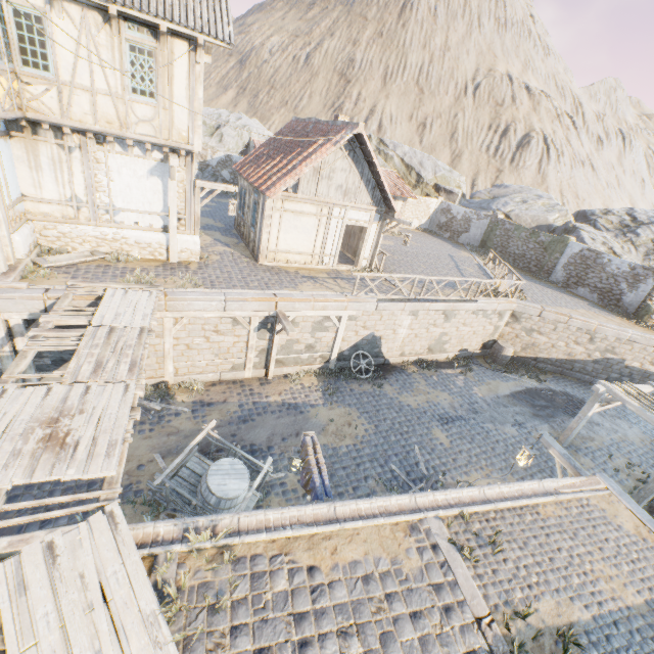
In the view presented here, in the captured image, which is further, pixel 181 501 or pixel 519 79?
pixel 519 79

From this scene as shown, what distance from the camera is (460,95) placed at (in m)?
56.2

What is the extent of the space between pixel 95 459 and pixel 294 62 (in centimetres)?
7457

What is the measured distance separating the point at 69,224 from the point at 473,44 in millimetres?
80649

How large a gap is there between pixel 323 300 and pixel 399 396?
5.19 m

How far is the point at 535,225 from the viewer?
2780cm

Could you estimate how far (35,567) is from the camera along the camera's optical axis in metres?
3.71

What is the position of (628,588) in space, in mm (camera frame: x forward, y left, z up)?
(5250, -4848, -4192)

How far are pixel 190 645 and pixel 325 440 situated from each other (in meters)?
7.34

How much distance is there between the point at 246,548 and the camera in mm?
4555

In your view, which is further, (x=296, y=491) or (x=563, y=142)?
(x=563, y=142)

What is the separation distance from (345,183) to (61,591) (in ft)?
46.7

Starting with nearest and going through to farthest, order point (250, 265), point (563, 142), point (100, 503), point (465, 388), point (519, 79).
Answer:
point (100, 503), point (250, 265), point (465, 388), point (563, 142), point (519, 79)

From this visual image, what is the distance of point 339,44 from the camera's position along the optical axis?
60312mm

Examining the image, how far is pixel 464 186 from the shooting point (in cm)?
3594

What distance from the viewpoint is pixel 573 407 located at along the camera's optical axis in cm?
1591

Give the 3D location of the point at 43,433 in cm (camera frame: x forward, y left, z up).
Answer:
(512, 444, -167)

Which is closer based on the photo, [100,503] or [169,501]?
[100,503]

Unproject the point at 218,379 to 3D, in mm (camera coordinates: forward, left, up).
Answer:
(12172, 4051, -1959)

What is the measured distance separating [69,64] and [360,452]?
546 inches

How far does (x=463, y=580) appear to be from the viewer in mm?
4777

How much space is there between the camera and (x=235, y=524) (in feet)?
15.6

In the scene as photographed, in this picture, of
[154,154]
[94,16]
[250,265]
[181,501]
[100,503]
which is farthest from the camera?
[250,265]
